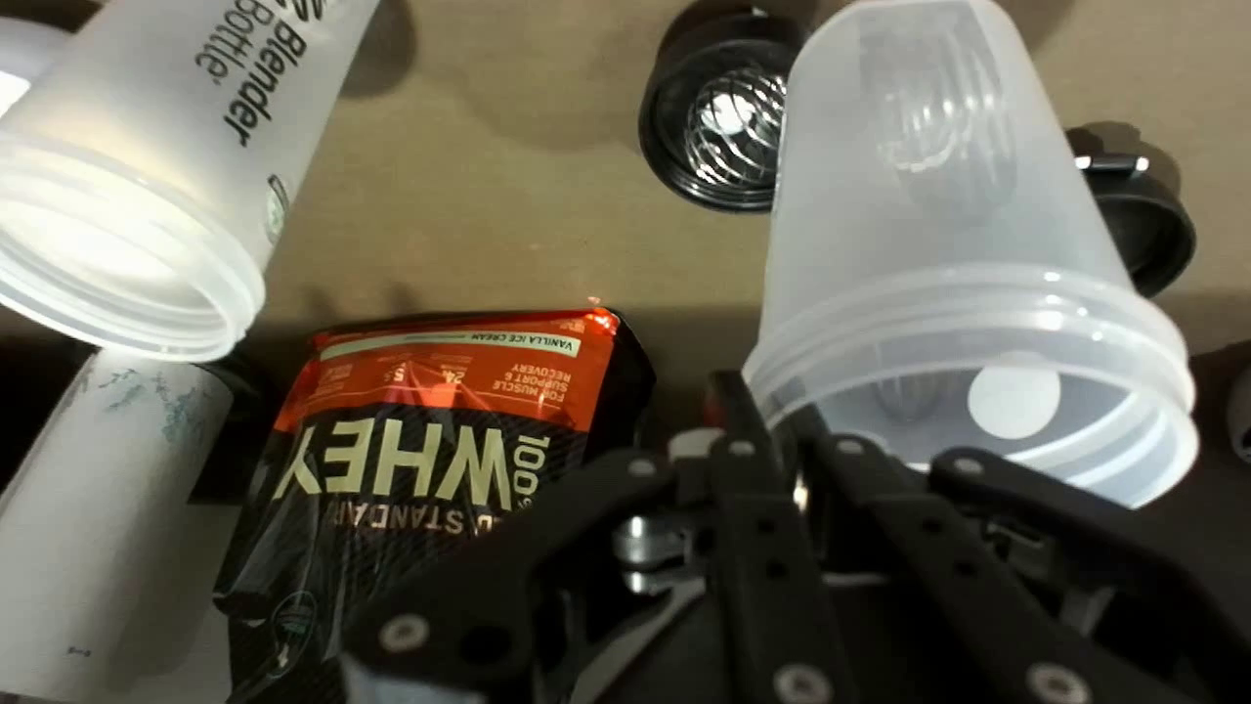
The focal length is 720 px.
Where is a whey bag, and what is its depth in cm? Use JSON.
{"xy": [445, 412], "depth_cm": 50.9}
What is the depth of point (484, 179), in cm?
43.4
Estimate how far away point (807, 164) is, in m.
0.194
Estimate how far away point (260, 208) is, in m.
0.243
